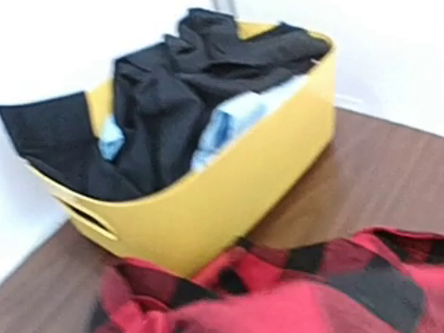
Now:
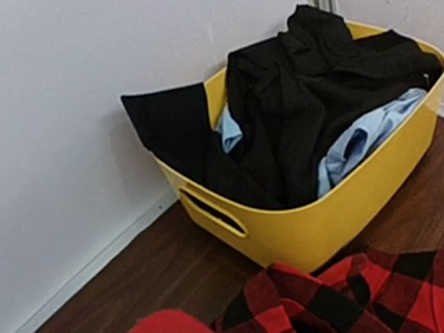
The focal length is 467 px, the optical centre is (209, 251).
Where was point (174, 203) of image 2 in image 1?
[66, 218]
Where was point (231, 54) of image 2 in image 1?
[117, 62]
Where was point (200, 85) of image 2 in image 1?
[81, 93]
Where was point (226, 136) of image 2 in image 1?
[105, 141]
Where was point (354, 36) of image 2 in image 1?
[246, 34]
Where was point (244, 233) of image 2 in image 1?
[115, 235]
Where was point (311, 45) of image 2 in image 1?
[197, 44]
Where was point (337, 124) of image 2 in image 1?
[212, 115]
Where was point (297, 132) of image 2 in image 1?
[172, 129]
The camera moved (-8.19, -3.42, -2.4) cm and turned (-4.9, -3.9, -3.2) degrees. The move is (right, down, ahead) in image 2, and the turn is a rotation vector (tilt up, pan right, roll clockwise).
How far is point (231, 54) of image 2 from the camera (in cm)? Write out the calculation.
Match in image 1: (117, 62)
Lens distortion: too large to triangulate
Estimated depth ≈ 48.7 cm
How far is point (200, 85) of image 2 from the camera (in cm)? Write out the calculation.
Match in image 1: (81, 93)
Lens distortion: too large to triangulate
Estimated depth ≈ 48.0 cm
